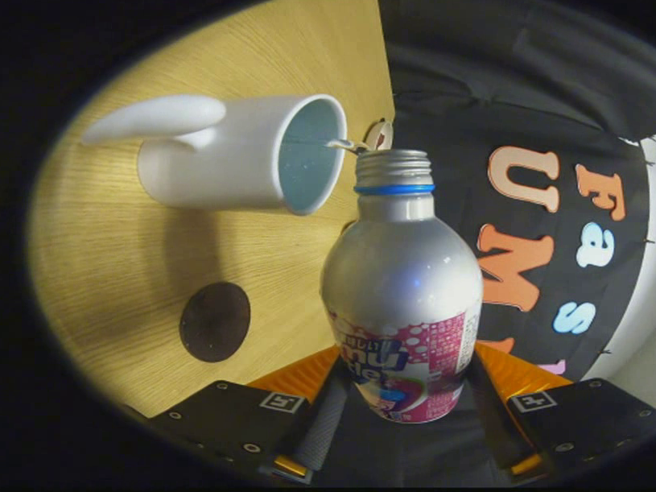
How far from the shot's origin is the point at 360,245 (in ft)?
0.305

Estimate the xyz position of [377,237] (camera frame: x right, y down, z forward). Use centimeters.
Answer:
(1.7, -0.4, 9.0)

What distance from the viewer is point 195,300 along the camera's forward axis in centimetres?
19.6

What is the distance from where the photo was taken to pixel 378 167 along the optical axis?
8.6 centimetres

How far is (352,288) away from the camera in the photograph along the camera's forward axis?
8.9 centimetres

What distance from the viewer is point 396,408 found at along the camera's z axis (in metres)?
0.107

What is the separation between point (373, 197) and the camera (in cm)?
9.1

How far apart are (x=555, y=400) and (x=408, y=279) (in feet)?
0.252

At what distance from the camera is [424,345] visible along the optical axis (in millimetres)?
84

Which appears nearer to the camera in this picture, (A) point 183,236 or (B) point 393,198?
(B) point 393,198

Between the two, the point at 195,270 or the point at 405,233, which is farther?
the point at 195,270

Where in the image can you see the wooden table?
[113, 266]

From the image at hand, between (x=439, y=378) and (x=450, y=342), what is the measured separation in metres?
0.027

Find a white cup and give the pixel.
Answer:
(234, 152)

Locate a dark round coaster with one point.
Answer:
(214, 322)

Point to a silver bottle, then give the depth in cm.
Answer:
(400, 274), 8.2 cm

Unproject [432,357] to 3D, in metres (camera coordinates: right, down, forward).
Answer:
(0.038, 0.051, 0.087)

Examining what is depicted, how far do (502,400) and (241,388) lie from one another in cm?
10.0

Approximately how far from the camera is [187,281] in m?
0.187

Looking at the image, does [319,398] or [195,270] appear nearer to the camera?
[319,398]

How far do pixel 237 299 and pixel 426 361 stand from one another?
0.213 m
